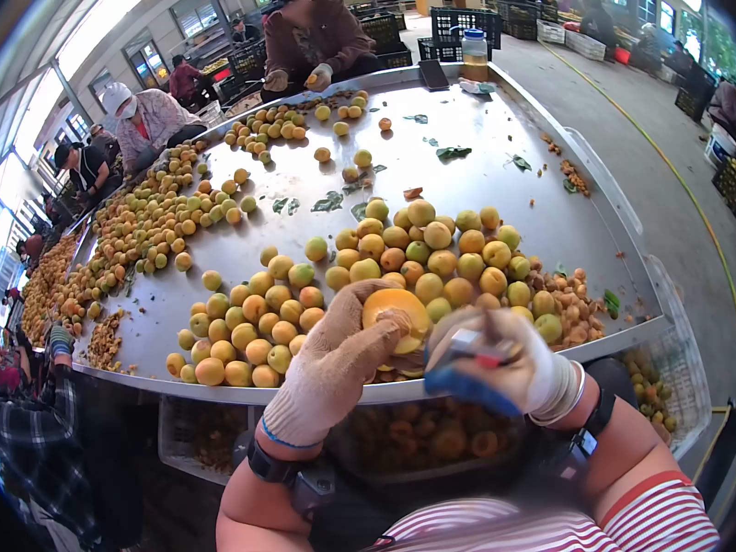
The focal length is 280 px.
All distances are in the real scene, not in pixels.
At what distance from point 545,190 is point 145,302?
3.342 feet

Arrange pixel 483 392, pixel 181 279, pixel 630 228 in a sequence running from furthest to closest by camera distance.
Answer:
pixel 181 279, pixel 630 228, pixel 483 392

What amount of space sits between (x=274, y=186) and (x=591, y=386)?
0.739 metres

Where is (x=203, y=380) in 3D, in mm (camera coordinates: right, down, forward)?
(-272, 170, 382)

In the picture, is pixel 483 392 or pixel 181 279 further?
pixel 181 279

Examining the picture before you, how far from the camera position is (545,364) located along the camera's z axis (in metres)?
0.166

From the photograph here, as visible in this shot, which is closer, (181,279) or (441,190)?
(441,190)

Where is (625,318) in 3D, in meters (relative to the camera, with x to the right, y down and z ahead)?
(0.427, 0.070, 0.316)

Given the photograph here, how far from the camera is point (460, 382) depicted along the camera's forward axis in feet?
0.501

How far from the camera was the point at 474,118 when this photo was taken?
0.645m

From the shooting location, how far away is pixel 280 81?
79.5 centimetres

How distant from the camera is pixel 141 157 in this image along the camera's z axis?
95.8 centimetres

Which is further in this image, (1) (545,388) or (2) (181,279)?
(2) (181,279)

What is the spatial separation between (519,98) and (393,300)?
80.7 centimetres

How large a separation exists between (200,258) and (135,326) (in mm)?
281

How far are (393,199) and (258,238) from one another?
1.007ft

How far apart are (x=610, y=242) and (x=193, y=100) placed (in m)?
3.189

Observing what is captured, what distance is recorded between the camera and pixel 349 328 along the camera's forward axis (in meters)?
0.220

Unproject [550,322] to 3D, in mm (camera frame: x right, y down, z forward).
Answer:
(244, 62, 317)

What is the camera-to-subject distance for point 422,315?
222 millimetres

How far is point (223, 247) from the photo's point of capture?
24.53 inches

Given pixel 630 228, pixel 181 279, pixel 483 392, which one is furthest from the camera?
pixel 181 279

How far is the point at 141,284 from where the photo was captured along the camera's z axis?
2.086 feet
